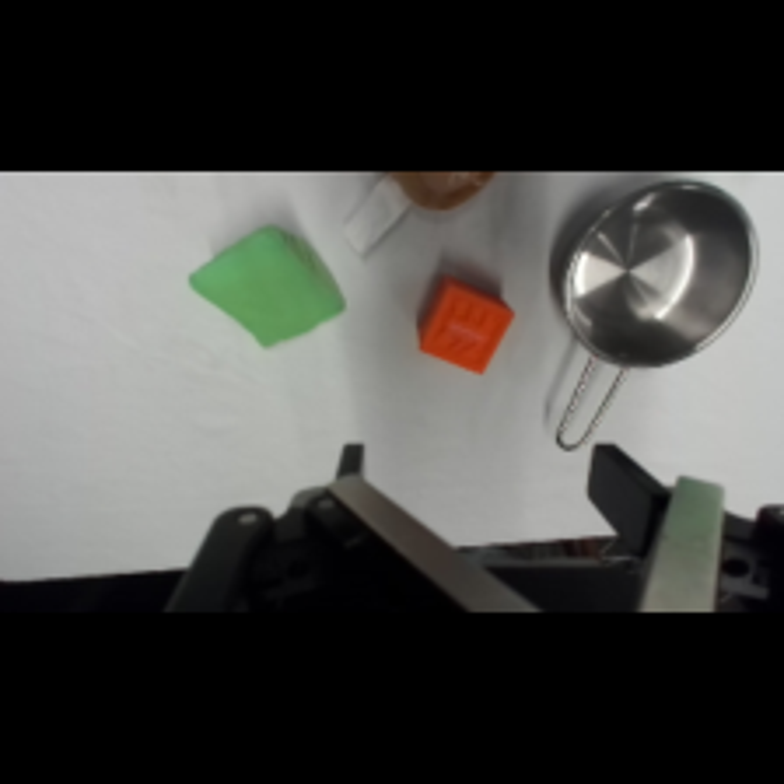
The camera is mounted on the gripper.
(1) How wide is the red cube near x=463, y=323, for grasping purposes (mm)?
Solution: I'd put it at 61mm.
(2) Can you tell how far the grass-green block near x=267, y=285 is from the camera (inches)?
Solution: That's 12.7in.
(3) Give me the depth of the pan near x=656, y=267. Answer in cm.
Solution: 35.0cm or so.
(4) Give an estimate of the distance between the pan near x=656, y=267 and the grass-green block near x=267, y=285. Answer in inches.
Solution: ~12.4in
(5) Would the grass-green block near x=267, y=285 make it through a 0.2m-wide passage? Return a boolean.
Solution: true
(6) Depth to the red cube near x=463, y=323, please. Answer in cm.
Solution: I'd estimate 32.6cm.
